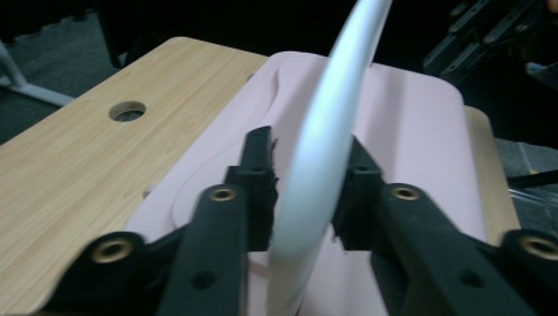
Q1. depth of the surface at (90, 300)
A1. 51 mm.

Q2. Based on this photo, what's the distance between the surface at (190, 125) and the surface at (100, 154)?
A2. 114 mm.

Q3. Depth check: which is nearer the camera, the surface at (532, 187) or the surface at (190, 125)?
A3. The surface at (190, 125).

Q4. Quick check: how far is the surface at (546, 202) from the surface at (90, 300)?
A4. 1453 mm.

Q5. So how far away from us is the surface at (61, 206) in this picture?
A5. 291 mm.

Q6. Can you tell if the surface at (459, 58) is closer to the camera than the surface at (546, 202)? Yes or no?
A6. Yes.

